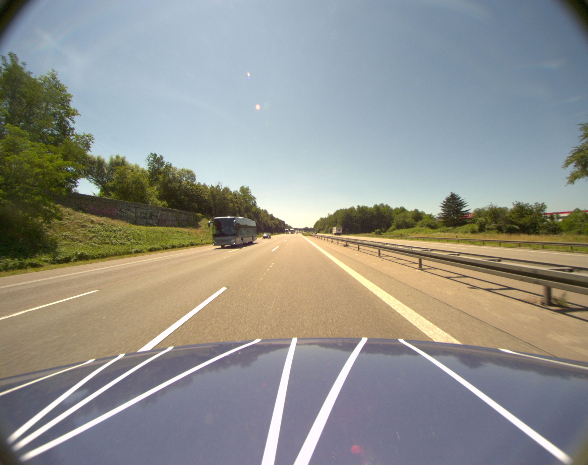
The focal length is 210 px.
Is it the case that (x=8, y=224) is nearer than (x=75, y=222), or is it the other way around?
(x=8, y=224)

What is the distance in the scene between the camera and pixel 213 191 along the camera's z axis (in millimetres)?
55319

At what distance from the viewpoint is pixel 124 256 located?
16.7m

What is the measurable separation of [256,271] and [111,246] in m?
17.1

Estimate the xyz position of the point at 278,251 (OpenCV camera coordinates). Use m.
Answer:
(-1.35, 1.41, 17.05)

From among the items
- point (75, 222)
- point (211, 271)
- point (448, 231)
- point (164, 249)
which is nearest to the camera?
point (211, 271)

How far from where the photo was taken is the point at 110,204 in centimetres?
2431

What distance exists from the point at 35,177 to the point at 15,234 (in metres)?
4.13

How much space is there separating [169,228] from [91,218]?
413 inches

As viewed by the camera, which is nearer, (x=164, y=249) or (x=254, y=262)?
(x=254, y=262)

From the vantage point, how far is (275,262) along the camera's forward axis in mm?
11403

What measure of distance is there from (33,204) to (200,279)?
15137 millimetres

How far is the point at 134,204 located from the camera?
90.4 ft

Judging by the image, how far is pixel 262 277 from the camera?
764cm

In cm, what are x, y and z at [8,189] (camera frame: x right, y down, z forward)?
(-1982, -314, 1427)

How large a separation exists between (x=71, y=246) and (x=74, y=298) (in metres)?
13.9

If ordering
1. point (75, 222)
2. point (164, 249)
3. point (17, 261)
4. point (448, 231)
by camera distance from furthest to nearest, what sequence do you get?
point (448, 231) > point (164, 249) > point (75, 222) > point (17, 261)

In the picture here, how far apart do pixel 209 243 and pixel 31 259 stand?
2209 cm

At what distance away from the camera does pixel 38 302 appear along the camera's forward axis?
5.50 metres

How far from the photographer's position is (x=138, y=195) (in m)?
30.8

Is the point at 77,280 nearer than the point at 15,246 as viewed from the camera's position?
Yes

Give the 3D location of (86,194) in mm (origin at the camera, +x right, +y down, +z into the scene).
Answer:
(-22623, -4332, 22373)

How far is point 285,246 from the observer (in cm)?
2311
